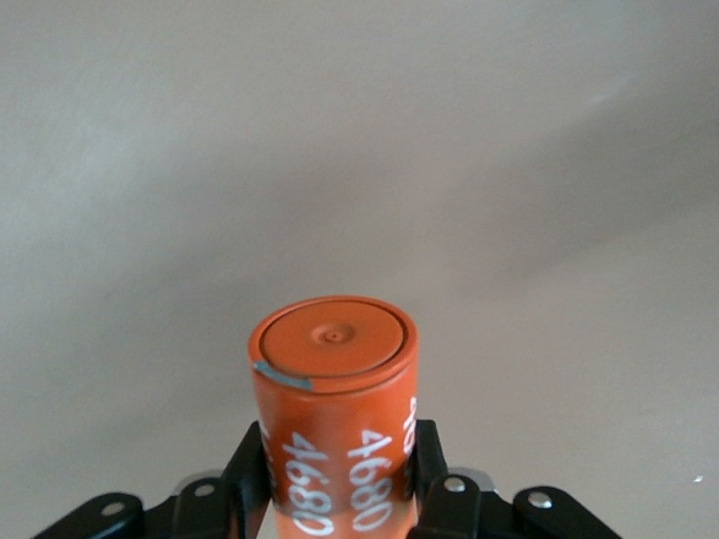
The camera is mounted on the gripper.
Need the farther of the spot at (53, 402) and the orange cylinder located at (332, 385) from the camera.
That's the spot at (53, 402).
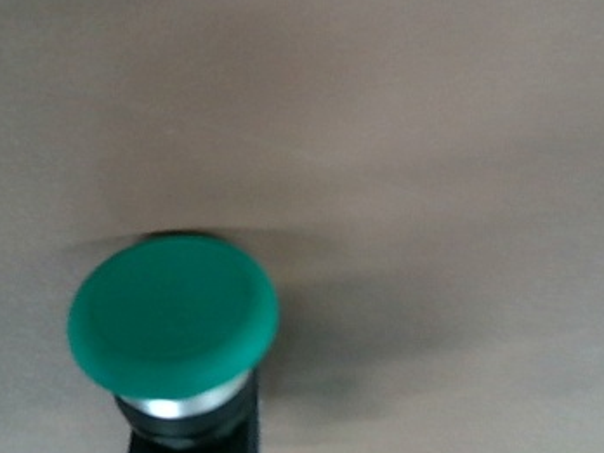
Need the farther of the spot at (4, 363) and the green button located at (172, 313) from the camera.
That's the spot at (4, 363).
